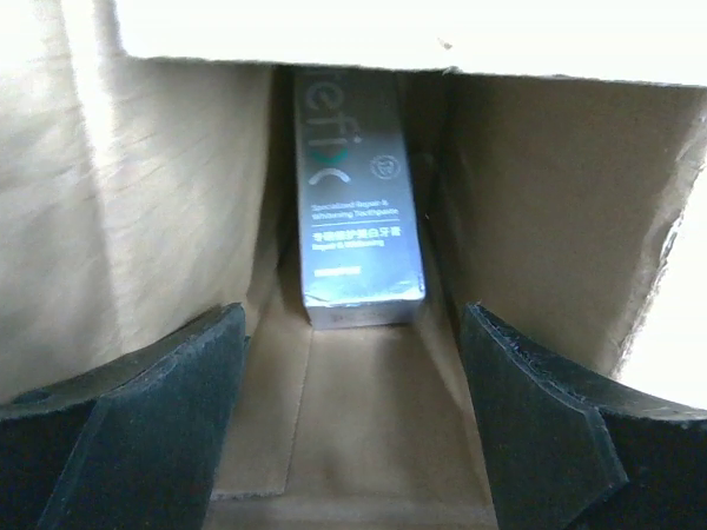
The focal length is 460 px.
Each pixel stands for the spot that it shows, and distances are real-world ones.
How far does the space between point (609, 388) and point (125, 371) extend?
90 millimetres

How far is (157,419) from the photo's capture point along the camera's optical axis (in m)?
0.09

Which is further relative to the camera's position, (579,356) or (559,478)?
(579,356)

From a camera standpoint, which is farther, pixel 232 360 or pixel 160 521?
pixel 232 360

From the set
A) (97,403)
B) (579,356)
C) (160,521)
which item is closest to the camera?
(97,403)

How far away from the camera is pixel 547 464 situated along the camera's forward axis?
80 millimetres

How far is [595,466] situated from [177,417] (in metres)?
0.08

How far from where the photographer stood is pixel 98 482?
0.239 ft

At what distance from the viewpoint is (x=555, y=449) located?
0.08 metres

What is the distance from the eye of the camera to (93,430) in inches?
2.80

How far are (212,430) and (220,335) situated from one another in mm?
25

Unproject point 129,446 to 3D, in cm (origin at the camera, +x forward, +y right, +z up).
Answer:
(8.1, -3.9, -3.1)

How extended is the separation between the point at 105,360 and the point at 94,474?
37mm

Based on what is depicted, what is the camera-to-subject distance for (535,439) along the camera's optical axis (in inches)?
3.36

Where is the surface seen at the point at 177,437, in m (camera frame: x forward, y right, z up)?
(0.101, -0.038, -0.037)

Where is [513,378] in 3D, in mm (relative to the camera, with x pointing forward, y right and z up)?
(98, 34, -24)

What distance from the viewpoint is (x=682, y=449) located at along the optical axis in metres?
0.05

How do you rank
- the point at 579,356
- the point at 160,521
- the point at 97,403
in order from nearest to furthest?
1. the point at 97,403
2. the point at 160,521
3. the point at 579,356

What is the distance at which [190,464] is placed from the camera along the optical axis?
10.8cm

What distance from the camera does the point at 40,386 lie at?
84 mm

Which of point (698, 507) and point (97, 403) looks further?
point (97, 403)

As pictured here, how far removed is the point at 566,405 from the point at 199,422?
0.08 meters
